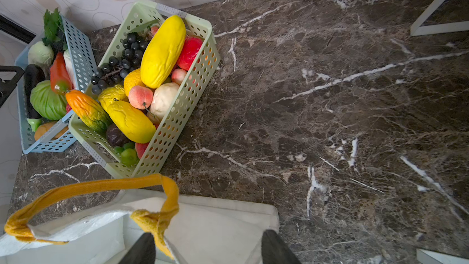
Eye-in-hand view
Query: How distant is the yellow handle from the gripper fingertips (millimetres)?
Result: about 56 mm
